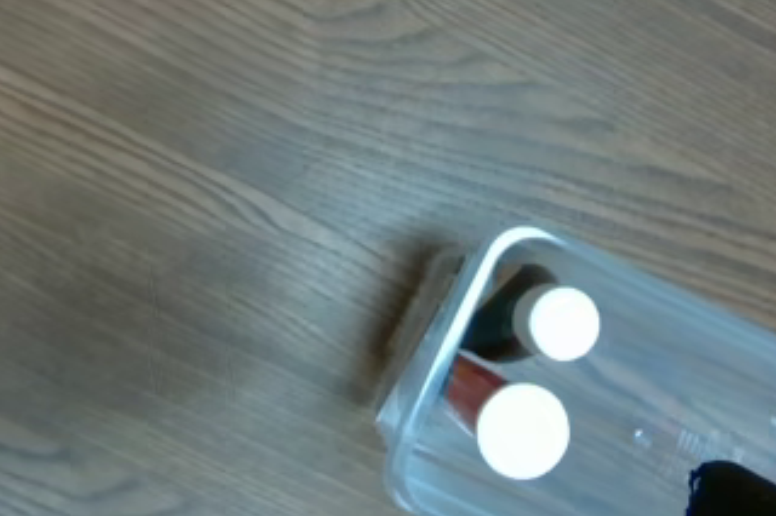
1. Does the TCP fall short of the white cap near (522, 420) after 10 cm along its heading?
yes
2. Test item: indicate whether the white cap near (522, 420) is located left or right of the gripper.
right
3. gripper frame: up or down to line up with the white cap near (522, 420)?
down
